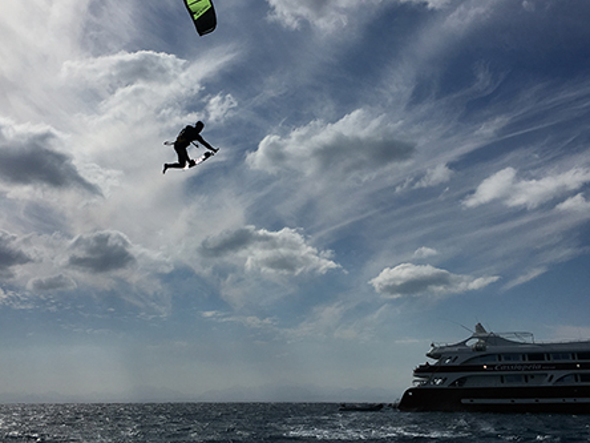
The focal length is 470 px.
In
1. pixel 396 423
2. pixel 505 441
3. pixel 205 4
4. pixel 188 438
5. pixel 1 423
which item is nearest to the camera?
pixel 205 4

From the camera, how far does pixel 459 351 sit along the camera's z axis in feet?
202

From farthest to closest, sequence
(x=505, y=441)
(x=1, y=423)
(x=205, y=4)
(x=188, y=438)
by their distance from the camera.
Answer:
(x=1, y=423) → (x=188, y=438) → (x=505, y=441) → (x=205, y=4)

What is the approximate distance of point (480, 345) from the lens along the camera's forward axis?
6140 cm

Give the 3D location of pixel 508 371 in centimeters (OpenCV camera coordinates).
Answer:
(2502, 1748, 5935)

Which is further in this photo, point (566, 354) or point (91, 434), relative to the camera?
point (566, 354)

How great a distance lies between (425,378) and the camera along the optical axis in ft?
204

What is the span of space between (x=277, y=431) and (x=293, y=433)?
2.88 m

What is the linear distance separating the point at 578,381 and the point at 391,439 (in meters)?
31.5

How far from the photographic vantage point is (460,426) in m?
47.4

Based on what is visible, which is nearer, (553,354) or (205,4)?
(205,4)

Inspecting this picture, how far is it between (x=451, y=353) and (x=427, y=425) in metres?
13.6

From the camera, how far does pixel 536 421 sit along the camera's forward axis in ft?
172

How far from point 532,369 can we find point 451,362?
8.91 m

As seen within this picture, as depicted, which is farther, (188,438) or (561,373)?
(561,373)

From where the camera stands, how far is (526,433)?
40.7 meters

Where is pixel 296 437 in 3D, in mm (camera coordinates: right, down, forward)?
(30, 18480, 42688)

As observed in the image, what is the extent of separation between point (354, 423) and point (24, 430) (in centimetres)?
3854

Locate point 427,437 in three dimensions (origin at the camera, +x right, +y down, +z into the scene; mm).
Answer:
(10299, 16816, 39568)

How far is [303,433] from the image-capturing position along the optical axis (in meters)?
46.9

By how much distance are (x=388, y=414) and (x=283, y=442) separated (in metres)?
45.2

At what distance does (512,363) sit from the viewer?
59.6 metres

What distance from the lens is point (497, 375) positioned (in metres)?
59.6
